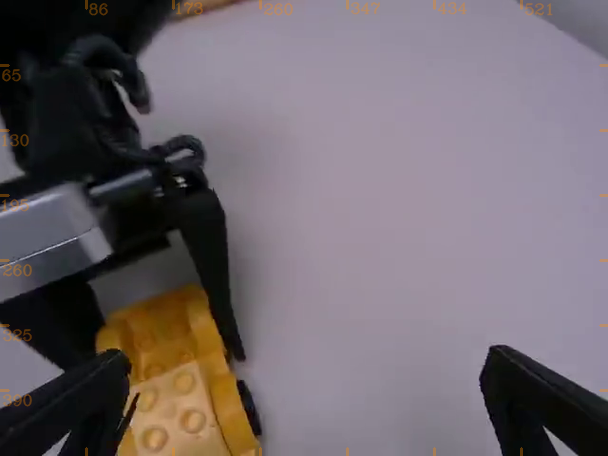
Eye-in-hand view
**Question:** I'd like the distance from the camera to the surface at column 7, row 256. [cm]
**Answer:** ~10.1 centimetres

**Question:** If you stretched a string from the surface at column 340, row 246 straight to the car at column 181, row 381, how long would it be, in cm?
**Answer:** ~11.9 centimetres

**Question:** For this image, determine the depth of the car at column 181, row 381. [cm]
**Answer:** ~16.3 centimetres

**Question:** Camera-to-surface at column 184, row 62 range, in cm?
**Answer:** ~34.7 centimetres

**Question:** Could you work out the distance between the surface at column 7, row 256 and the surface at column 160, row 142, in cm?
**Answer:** ~20.9 centimetres

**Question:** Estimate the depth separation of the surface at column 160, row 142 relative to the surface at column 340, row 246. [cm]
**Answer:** ~5.8 centimetres

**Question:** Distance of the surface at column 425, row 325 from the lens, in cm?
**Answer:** ~20.6 centimetres

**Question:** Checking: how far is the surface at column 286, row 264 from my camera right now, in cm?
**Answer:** ~23.1 centimetres

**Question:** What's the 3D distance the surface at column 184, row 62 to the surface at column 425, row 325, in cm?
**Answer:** ~31.1 centimetres

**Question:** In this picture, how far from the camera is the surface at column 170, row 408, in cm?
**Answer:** ~15.8 centimetres

